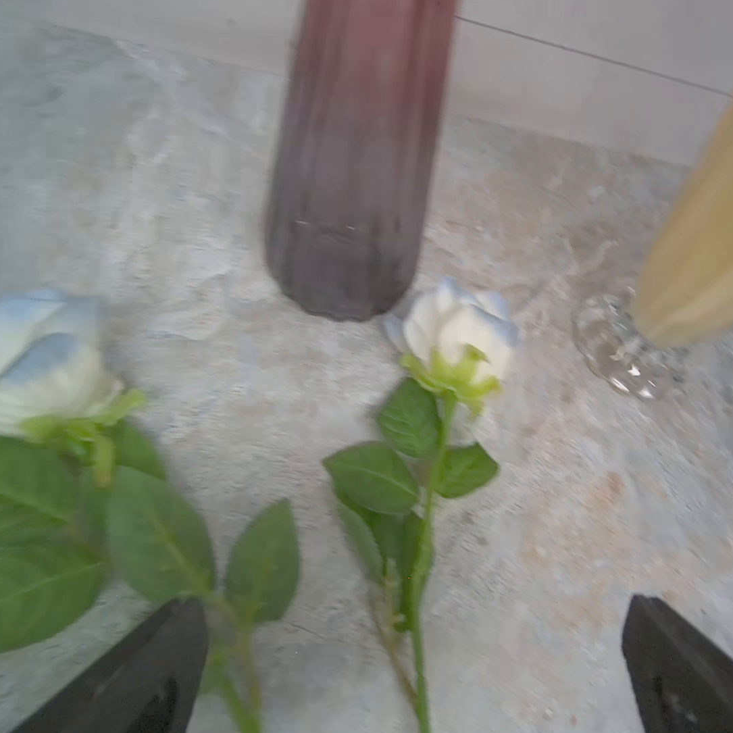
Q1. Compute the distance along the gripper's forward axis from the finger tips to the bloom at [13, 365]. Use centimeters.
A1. Around 9.0 cm to go.

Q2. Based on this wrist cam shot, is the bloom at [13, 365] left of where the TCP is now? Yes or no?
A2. Yes

